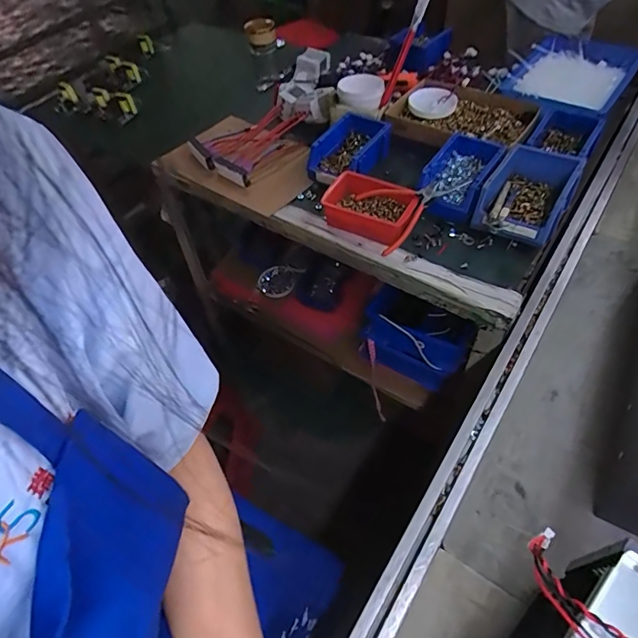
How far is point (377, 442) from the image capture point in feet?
4.23

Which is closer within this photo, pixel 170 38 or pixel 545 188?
pixel 545 188

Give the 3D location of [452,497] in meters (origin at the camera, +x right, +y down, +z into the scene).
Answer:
(0.162, 0.217, 0.548)

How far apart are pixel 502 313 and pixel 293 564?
444 mm

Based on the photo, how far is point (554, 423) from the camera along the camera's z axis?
59.3 centimetres

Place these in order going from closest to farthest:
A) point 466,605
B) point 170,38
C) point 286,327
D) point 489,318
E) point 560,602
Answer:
1. point 560,602
2. point 466,605
3. point 489,318
4. point 286,327
5. point 170,38

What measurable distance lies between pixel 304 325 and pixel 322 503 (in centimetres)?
56.8

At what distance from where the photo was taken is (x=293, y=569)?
0.55 meters

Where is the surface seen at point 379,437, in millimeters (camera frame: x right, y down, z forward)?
(171, 339, 1287)

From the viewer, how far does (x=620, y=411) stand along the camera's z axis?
550mm

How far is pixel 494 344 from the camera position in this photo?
0.71 m

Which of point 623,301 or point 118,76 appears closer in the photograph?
point 623,301

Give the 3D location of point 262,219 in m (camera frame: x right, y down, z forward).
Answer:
(-0.104, -0.184, 0.831)

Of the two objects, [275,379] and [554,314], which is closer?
[554,314]

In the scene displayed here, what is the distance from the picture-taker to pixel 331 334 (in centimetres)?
110.1

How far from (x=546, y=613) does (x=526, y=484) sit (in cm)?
13.5

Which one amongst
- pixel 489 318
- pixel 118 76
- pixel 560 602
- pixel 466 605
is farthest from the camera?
pixel 118 76

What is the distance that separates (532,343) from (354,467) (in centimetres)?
78.2

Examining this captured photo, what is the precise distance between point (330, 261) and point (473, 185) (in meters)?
0.49

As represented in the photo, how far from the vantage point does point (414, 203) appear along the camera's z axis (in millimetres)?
767

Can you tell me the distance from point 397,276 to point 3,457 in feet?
2.04

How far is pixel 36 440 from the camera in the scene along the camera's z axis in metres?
0.20

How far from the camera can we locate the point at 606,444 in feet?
1.79
